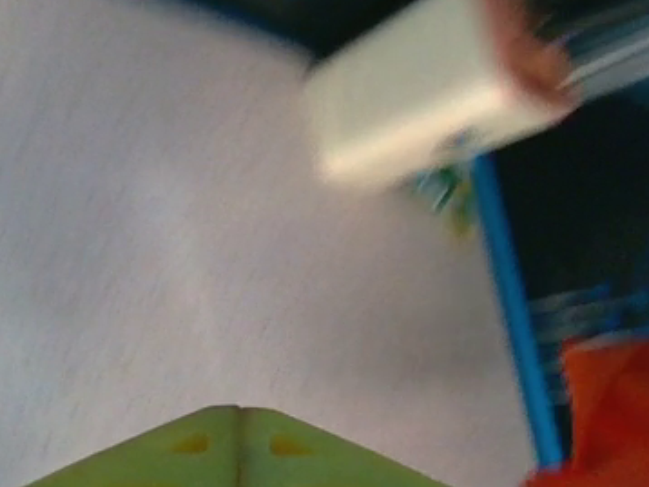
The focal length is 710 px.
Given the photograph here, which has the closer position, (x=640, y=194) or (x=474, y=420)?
(x=474, y=420)

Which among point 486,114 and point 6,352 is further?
point 486,114

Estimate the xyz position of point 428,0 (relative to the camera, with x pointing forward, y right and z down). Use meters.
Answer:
(0.612, 0.089, -0.210)

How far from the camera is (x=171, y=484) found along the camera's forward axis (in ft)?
0.232

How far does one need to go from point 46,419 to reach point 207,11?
0.396 metres

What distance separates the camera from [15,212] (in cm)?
43.9

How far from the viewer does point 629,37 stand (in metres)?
0.838

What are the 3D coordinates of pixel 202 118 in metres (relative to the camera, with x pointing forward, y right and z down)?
(0.593, -0.105, -0.107)

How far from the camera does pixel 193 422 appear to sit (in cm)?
8.4

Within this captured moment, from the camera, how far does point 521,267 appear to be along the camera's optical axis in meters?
0.948

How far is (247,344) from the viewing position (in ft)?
1.842

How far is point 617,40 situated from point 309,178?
42.4 cm

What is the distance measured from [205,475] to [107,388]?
413mm

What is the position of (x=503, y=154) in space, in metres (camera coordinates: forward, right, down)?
(0.978, 0.236, -0.120)

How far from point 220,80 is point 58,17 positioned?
0.162m

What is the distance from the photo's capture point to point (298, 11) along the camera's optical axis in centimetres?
68.2

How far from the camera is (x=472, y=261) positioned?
86.5 centimetres

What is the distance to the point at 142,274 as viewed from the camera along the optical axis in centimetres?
50.3

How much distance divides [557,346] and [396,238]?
28.3cm

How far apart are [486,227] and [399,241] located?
0.202 m

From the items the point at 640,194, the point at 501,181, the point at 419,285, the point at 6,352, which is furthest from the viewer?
the point at 501,181

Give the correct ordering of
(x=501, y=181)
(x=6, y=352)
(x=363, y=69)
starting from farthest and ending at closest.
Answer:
(x=501, y=181), (x=363, y=69), (x=6, y=352)

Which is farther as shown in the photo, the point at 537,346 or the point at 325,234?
the point at 537,346
